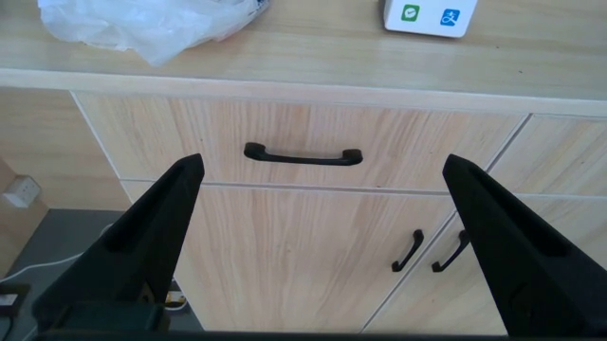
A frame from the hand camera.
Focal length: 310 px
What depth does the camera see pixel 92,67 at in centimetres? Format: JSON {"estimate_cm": 28.8}
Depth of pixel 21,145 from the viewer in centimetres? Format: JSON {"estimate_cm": 95.0}
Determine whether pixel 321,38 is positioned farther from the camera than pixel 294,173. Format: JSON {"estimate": false}
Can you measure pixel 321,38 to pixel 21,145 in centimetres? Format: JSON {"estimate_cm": 108.6}
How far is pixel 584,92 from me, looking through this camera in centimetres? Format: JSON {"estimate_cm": 30.9}
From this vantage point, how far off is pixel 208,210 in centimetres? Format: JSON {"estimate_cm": 45.7}
